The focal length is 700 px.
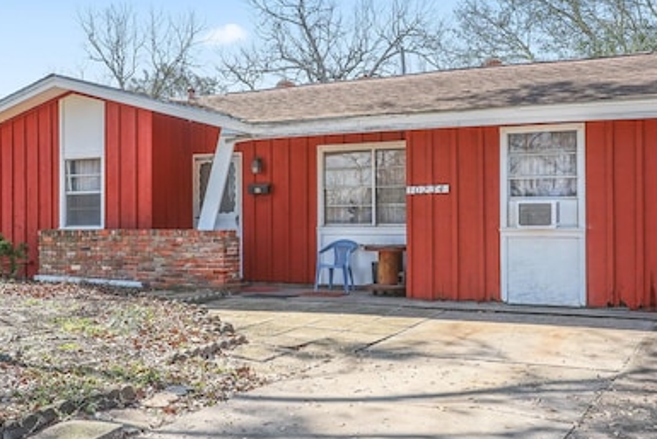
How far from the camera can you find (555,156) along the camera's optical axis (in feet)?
29.0

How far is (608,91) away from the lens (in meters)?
8.47

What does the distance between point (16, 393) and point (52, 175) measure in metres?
8.39

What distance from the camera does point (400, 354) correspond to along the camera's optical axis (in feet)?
20.3

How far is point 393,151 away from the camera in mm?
10711

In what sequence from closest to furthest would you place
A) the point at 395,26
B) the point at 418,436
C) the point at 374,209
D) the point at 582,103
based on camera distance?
the point at 418,436 → the point at 582,103 → the point at 374,209 → the point at 395,26

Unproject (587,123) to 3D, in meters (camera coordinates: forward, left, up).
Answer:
(8.58, -3.15, 1.16)

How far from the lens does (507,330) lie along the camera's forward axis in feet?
23.9

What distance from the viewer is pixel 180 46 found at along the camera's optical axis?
31679 millimetres

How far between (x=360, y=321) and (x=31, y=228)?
7.39m

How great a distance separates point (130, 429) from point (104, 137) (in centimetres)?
833

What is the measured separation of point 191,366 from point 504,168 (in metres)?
5.08

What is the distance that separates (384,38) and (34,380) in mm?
25308

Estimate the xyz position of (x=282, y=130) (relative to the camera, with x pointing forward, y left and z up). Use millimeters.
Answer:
(10107, 665, 1281)

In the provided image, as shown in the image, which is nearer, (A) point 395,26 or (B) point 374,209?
(B) point 374,209

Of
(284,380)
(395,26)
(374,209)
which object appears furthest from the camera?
(395,26)

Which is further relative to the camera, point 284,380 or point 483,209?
point 483,209

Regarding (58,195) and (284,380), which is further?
(58,195)

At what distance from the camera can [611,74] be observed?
9807mm

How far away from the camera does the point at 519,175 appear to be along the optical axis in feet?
29.5

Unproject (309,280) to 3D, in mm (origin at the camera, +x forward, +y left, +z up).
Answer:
(11181, 300, -974)

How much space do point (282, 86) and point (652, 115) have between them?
30.2 feet

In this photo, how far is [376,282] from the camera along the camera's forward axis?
34.5 feet
